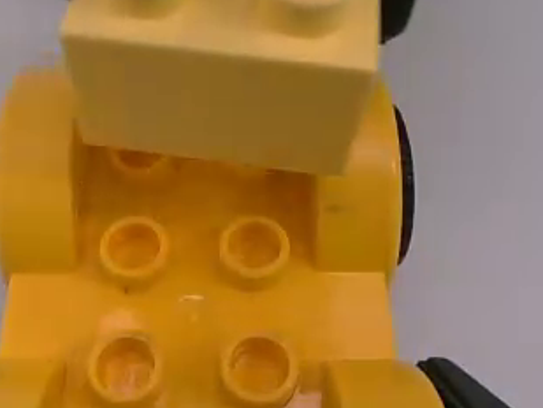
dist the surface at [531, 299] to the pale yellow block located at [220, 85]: 72 mm.
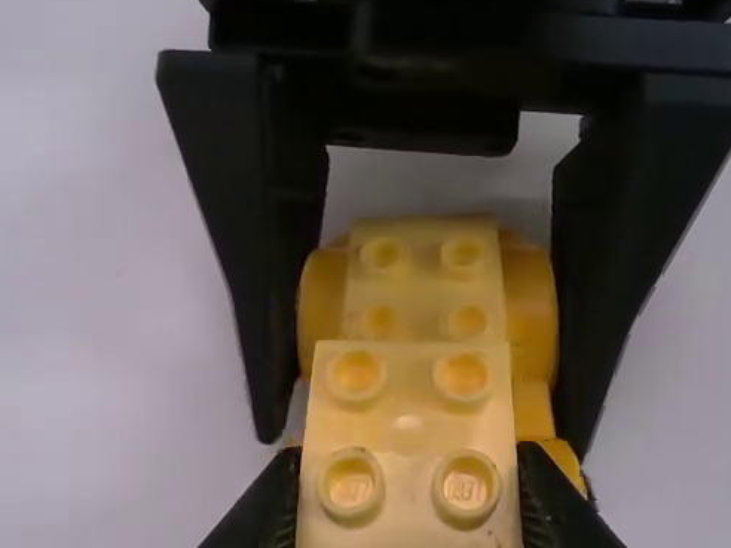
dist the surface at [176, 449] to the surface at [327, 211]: 79 mm.
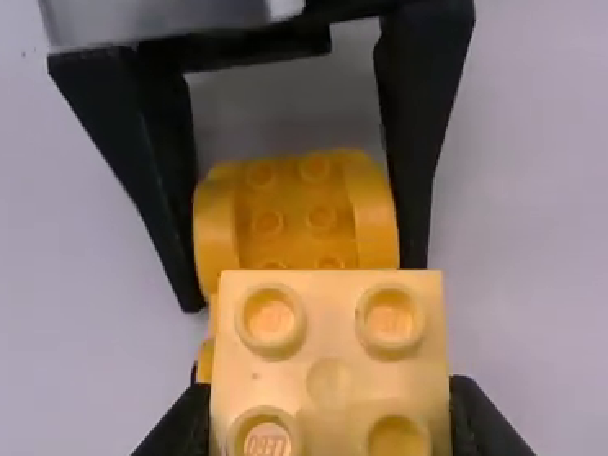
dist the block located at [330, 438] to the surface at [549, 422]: 120 mm.
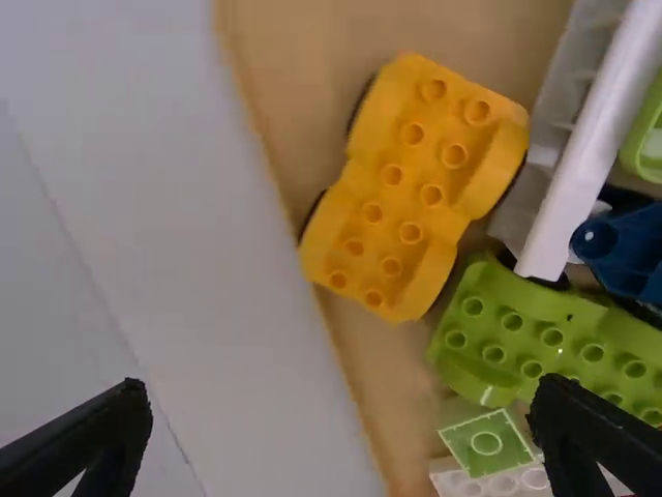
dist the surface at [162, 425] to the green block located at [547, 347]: 236 mm.
